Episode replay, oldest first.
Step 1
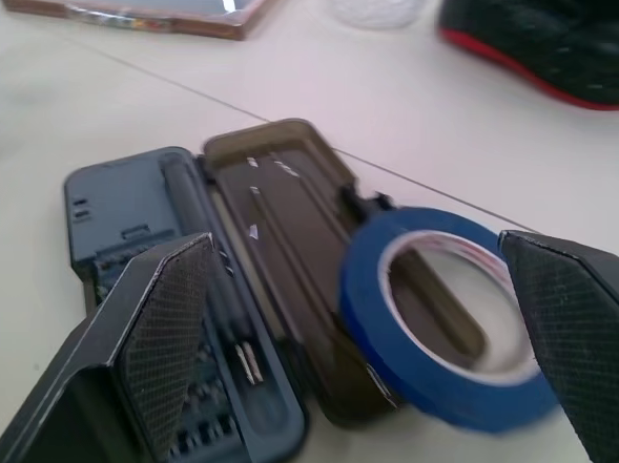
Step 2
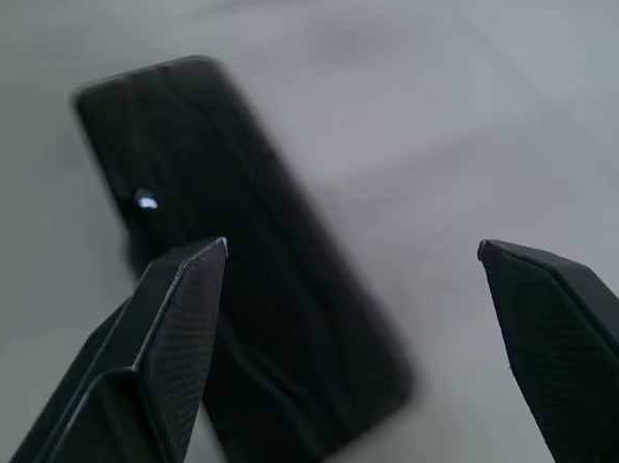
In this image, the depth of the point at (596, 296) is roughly 0.069 m.
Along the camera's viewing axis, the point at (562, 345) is 0.071 m out.
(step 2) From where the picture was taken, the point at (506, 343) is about 0.091 m away.
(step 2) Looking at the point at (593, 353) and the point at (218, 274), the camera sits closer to the point at (593, 353).
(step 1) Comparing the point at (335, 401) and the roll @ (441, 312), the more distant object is the roll @ (441, 312).
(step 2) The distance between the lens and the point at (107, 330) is 0.061 m.
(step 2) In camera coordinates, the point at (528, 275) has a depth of 0.081 m.
